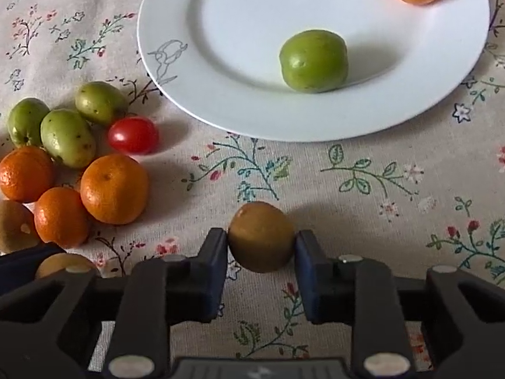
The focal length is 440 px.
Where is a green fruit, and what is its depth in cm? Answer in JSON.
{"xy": [314, 56], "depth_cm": 19.2}
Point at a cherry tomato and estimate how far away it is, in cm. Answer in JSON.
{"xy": [133, 136], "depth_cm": 20.9}
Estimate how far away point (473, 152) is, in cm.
18.2
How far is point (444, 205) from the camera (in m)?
0.174
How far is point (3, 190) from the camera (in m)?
0.201
